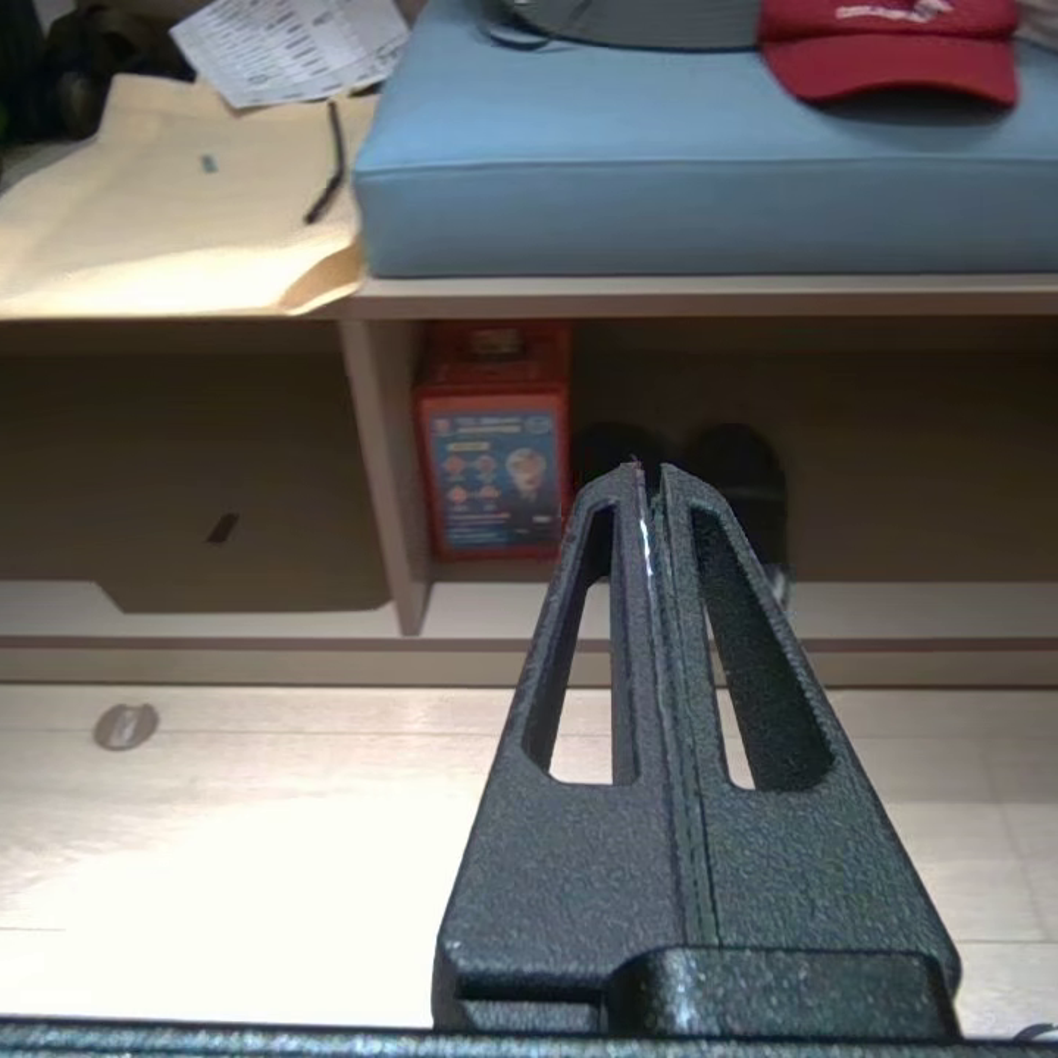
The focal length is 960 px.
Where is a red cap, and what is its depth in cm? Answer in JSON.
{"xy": [845, 46], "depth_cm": 66.6}
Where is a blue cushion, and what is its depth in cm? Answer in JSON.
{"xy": [570, 159], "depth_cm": 63.5}
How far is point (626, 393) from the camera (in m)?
1.163
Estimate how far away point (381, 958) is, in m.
0.748
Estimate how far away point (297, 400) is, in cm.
116.5
